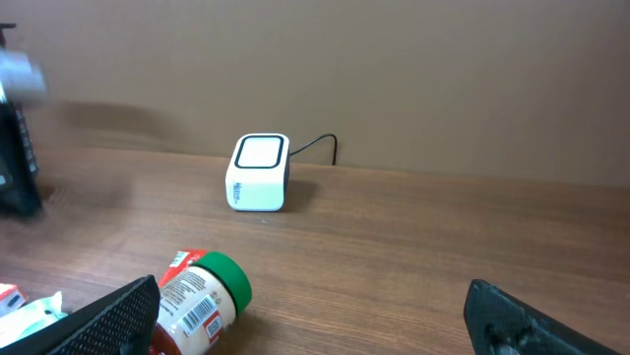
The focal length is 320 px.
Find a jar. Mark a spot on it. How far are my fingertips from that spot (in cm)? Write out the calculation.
Where the fingertips would meet: at (311, 294), depth ≈ 9.5 cm
Jar: at (207, 294), depth ≈ 26.5 cm
Forward = object depth − fingertip depth = 26.5 − 9.5 = 17.0 cm
Right of the fingertips ≈ -8.7 cm
Down from the fingertips ≈ 6.3 cm
Straight-line distance = √(forward² + right² + down²) = √(17.0² + (-8.7)² + 6.3²) = 20.1 cm
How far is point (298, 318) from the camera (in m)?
0.313
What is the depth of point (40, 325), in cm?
27.9
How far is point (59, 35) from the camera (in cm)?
68.5
